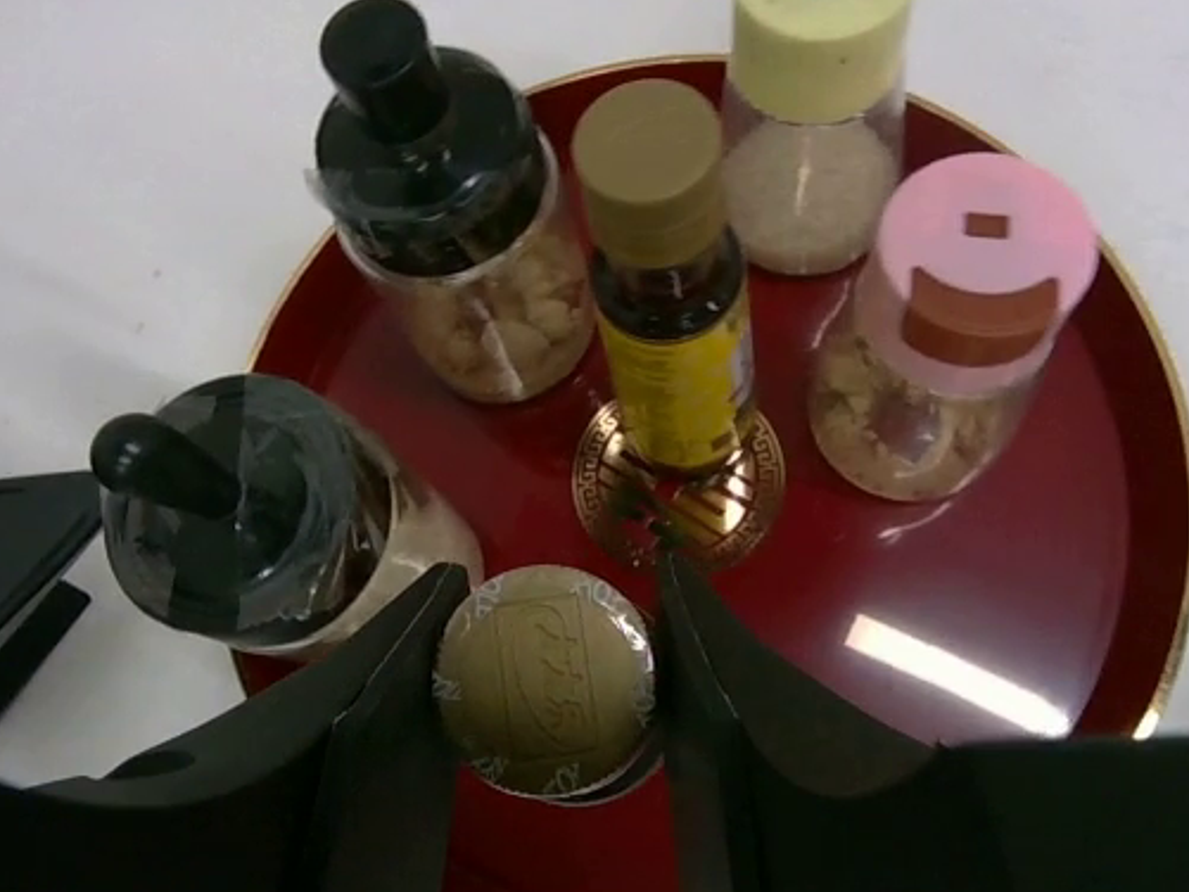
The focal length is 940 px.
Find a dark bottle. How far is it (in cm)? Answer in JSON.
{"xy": [665, 269], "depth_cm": 19.2}
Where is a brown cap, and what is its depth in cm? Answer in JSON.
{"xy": [649, 138], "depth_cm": 17.4}
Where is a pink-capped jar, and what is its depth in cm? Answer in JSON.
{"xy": [933, 352], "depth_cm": 21.2}
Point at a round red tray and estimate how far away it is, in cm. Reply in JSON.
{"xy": [1019, 606], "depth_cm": 28.3}
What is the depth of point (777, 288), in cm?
32.8
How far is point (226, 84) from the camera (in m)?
0.400
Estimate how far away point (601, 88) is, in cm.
33.9
